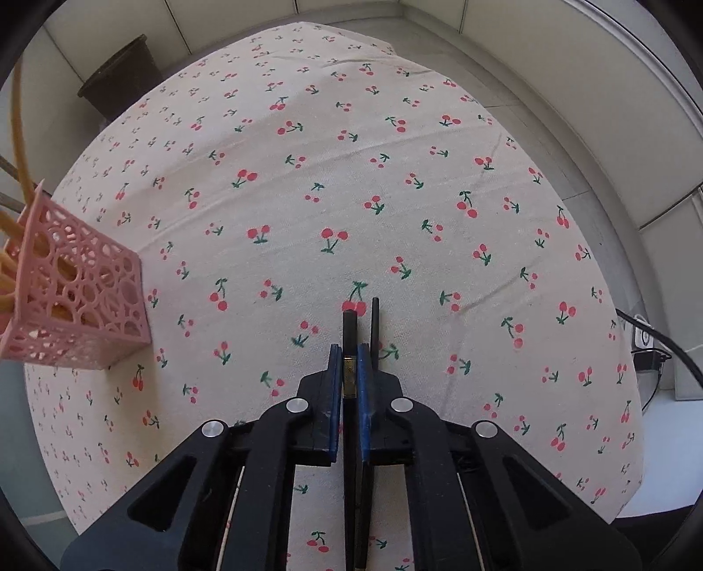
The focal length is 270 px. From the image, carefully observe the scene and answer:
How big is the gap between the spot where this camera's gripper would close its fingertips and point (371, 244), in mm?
59

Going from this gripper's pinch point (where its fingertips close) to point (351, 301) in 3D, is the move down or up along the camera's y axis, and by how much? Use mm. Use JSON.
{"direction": "up", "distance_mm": 27}

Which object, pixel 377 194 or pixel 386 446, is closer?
pixel 386 446

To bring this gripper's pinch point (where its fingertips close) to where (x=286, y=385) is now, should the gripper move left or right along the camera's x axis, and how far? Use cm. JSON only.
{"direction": "left", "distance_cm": 3.2}

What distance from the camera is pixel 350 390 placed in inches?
4.66

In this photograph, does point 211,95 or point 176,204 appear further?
point 211,95

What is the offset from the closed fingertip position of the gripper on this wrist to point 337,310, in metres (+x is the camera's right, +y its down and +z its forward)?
(-0.007, -0.023, 0.004)

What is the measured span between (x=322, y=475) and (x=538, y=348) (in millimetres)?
134

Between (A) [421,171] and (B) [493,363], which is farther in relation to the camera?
(A) [421,171]

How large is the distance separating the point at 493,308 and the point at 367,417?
95 mm

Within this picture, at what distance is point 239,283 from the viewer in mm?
141

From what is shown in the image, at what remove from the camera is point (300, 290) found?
138mm

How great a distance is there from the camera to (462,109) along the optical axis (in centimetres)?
17.0

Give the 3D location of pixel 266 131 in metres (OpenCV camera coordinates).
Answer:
(-0.060, -0.109, 0.162)

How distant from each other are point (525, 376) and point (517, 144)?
16.7cm

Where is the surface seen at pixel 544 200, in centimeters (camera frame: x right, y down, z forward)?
(13.2, -5.9, 14.5)

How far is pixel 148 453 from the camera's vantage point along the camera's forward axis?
0.116m

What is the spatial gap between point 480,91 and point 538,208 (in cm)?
65.2

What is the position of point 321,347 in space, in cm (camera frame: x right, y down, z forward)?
(-1.5, 3.0, 13.0)

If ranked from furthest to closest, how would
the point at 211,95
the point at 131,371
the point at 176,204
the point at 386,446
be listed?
1. the point at 211,95
2. the point at 176,204
3. the point at 131,371
4. the point at 386,446

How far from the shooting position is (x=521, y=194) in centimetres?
14.7

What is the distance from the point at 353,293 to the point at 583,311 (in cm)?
14.7

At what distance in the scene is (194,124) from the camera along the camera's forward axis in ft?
0.561

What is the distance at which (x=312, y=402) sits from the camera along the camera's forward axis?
85mm

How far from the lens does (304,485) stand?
112mm

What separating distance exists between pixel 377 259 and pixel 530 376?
0.108 m

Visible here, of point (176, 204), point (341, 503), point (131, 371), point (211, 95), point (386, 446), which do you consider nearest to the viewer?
point (386, 446)
